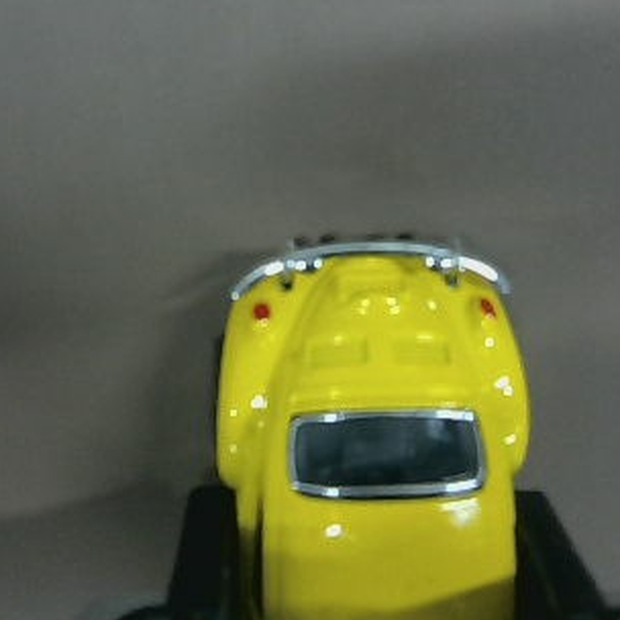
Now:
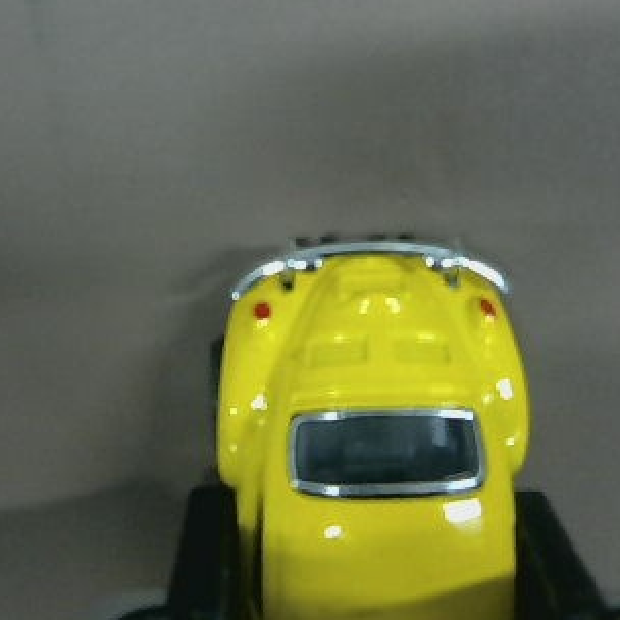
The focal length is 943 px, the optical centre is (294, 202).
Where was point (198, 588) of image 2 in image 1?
on the gripper
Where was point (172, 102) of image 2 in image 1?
out of view
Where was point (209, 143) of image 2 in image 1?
out of view
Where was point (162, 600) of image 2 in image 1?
on the gripper
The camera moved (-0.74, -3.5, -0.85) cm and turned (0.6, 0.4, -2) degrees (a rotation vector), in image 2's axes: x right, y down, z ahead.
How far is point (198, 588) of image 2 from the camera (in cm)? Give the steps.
Match in image 1: it moves with the camera, so can't triangulate
Estimated depth ≈ 12.3 cm
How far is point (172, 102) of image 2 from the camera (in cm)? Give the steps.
Match in image 1: out of view, so can't triangulate
Estimated depth ≈ 14.3 cm
